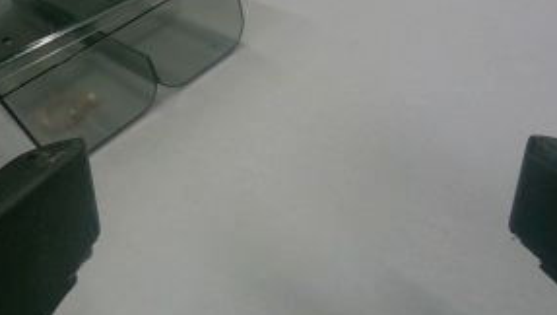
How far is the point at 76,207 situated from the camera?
0.078 m

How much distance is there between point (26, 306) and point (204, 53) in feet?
0.559

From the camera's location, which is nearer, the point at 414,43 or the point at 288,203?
the point at 288,203

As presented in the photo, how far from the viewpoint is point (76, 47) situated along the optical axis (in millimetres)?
166

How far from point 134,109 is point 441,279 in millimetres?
150

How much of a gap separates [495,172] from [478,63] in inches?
2.65

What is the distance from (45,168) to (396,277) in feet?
0.341

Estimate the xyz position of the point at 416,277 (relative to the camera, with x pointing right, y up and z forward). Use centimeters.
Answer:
(4.3, -3.7, 13.2)

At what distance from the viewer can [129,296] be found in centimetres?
14.0

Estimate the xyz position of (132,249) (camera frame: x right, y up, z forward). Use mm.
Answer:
(-53, -33, 152)

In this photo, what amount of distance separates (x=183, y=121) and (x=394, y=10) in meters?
0.135

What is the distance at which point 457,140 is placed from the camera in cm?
16.7

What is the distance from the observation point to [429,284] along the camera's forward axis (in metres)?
0.129

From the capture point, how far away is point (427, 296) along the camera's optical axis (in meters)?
0.127

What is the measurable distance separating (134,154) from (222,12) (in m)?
0.085

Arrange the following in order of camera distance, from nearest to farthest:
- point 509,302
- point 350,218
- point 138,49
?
point 509,302, point 350,218, point 138,49

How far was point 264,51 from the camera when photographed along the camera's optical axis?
227 mm

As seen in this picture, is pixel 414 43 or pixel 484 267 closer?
pixel 484 267

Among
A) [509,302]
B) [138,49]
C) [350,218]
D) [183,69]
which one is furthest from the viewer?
[183,69]

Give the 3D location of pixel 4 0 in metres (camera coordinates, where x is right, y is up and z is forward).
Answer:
(-0.191, 0.109, 0.288)

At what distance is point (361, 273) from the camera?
13.5 centimetres

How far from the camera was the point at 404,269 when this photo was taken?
134 millimetres

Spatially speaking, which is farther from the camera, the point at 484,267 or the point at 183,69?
the point at 183,69
